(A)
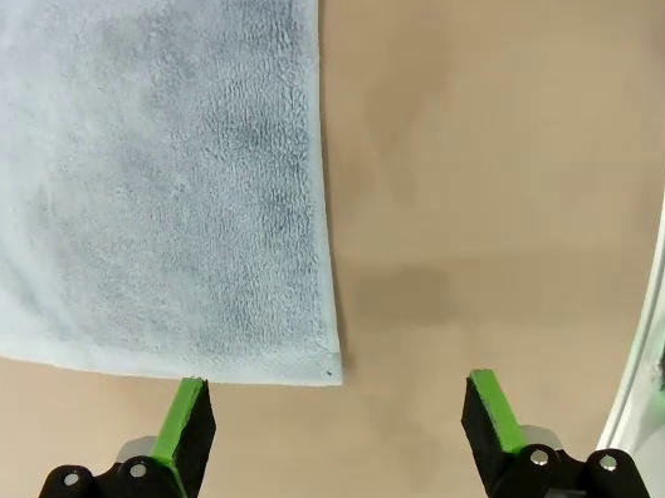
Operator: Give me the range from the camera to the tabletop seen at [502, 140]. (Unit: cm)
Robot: The depth is 16.5cm.
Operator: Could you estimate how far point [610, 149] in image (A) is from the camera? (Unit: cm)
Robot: Estimated at 16.0cm.
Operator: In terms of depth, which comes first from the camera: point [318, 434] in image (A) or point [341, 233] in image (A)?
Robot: Point [341, 233] in image (A) is closer to the camera.
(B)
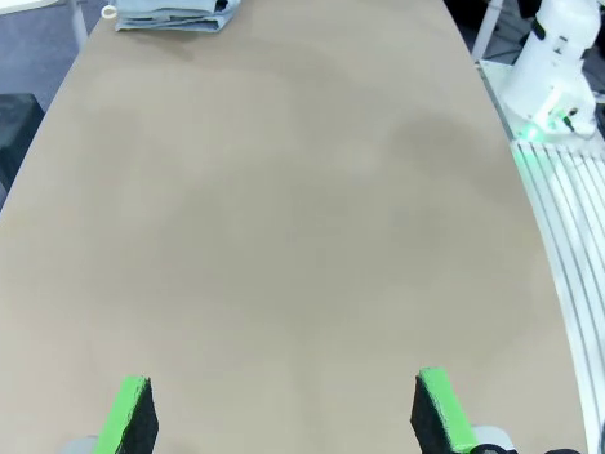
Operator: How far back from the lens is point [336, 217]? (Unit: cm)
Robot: 46.8cm from the camera.
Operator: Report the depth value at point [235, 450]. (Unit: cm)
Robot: Roughly 32.9cm from the viewpoint.
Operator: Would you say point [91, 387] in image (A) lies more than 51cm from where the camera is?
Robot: no
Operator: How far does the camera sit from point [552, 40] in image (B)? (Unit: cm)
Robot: Estimated at 67.4cm.
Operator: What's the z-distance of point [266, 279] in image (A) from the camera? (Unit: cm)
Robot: The depth is 19.6cm.
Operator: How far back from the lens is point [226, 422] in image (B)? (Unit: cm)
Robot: Close to 34.2cm.
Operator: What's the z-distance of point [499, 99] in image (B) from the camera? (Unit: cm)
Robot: Roughly 82.1cm from the viewpoint.
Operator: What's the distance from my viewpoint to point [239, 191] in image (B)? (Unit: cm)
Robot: 47.7cm.
